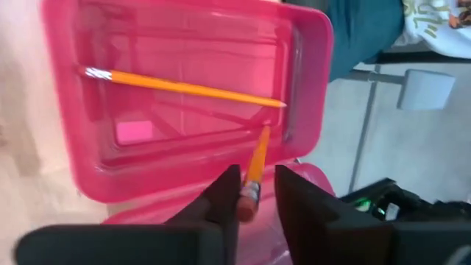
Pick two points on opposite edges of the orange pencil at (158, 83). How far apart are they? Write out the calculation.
Physical size ≈ 18.5 cm
Opposite edges: (80, 70), (285, 105)
Size in pixels = √((285 − 80)² + (105 − 70)²) = 208 px
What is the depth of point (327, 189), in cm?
24.0
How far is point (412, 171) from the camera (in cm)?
266.7
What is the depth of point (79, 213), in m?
0.18
